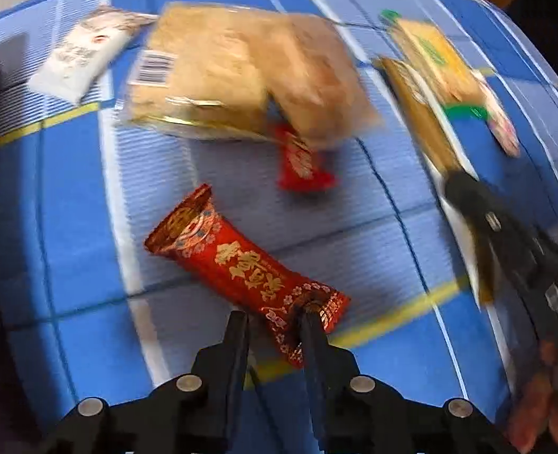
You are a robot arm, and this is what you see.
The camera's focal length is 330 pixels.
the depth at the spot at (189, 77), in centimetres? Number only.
14.4

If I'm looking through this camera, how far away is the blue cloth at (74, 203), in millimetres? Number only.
135

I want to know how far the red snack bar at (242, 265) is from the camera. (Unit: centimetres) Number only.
12.7

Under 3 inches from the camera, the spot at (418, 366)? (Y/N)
N.

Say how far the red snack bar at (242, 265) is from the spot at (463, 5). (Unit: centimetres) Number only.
41.6

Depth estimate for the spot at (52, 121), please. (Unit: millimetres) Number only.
146

